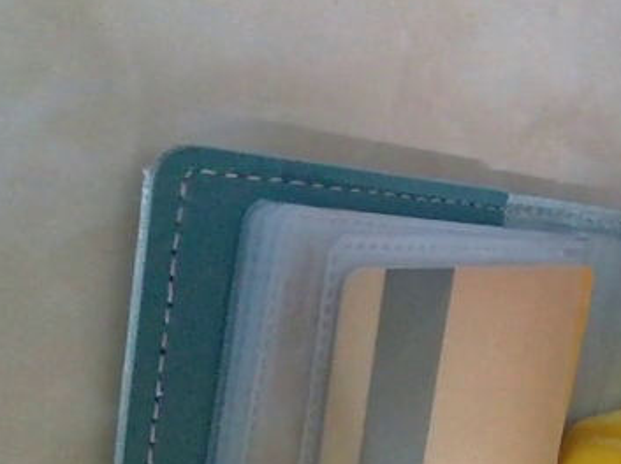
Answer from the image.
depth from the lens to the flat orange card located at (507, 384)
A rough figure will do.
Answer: 11 cm
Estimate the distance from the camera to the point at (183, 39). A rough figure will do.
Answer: 8 cm
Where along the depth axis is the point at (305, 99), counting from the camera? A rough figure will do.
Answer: 9 cm
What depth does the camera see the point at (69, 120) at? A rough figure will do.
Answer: 8 cm
